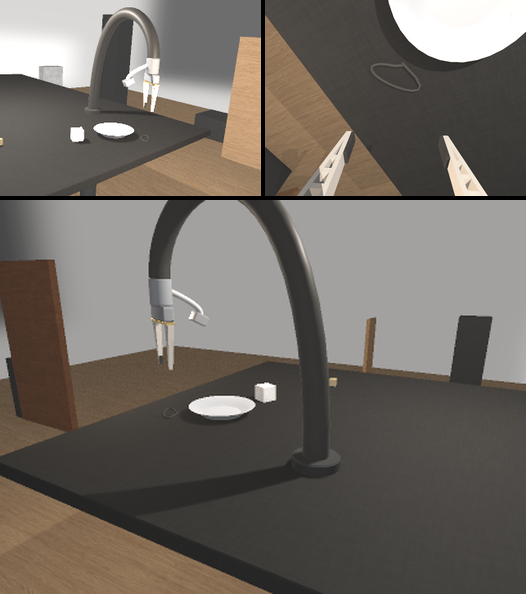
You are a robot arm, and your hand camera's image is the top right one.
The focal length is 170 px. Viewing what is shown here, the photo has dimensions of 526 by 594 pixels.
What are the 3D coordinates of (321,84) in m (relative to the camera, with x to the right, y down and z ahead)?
(-0.110, -0.020, 0.246)

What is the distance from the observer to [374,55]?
224mm

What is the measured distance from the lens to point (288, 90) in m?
1.20

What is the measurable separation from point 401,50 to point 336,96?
0.12 m

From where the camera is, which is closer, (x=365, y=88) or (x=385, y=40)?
(x=385, y=40)

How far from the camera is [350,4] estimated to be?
196mm

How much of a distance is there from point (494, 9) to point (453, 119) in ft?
0.52

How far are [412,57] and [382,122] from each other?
117 millimetres

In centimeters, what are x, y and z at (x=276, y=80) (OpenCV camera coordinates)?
(-82.7, -12.1, 116.2)

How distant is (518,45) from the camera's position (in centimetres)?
21.1

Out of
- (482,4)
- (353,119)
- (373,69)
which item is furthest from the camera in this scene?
(353,119)

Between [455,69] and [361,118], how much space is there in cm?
16.2

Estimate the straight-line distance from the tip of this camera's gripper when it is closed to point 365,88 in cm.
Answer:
13.5

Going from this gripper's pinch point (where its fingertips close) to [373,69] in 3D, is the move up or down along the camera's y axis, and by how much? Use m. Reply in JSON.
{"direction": "up", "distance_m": 0.071}

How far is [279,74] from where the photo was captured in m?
1.14

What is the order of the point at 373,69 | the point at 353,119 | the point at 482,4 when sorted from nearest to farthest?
the point at 482,4, the point at 373,69, the point at 353,119

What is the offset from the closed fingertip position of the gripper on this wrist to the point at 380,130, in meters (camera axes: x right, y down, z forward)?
(-0.026, 0.023, 0.154)

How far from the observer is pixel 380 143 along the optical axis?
296mm

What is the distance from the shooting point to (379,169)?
155.3 centimetres

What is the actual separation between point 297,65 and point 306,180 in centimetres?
120.7

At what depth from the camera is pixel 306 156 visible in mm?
1507

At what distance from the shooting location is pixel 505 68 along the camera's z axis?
22.6 centimetres

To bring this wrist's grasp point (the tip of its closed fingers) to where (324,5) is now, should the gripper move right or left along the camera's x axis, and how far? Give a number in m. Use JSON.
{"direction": "left", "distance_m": 0.085}

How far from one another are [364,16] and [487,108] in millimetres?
219

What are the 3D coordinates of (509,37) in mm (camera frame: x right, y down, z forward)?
(128, -68, 188)

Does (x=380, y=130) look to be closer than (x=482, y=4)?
No

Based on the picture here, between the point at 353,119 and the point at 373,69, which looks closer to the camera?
the point at 373,69
